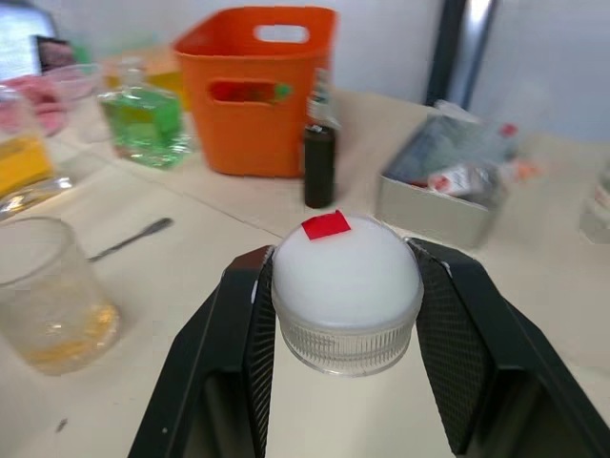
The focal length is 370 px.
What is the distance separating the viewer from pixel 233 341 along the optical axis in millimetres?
63

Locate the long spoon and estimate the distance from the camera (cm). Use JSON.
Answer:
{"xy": [133, 239], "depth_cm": 38.6}

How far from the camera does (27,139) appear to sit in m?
0.40

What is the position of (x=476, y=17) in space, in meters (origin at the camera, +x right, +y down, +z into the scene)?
(0.320, -0.386, 0.679)

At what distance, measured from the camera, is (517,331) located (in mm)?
61

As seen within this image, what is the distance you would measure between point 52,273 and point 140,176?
0.895 feet

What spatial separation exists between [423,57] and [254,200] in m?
0.55

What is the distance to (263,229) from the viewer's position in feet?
1.30

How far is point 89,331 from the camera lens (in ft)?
0.89

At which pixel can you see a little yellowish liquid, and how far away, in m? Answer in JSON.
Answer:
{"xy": [57, 334], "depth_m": 0.253}

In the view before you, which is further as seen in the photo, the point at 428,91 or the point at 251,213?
the point at 428,91

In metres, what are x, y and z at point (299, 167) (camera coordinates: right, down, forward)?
(-0.004, -0.071, 0.452)

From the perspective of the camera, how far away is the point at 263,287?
0.08 m

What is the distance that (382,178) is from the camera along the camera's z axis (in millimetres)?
363

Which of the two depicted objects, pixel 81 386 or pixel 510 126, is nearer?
pixel 81 386

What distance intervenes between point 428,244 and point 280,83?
0.33 metres

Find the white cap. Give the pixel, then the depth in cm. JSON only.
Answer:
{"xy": [345, 278], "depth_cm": 8.1}

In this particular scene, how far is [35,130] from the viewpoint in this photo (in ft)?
1.34

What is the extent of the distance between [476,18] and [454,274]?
77.7cm

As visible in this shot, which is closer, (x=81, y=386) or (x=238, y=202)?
(x=81, y=386)
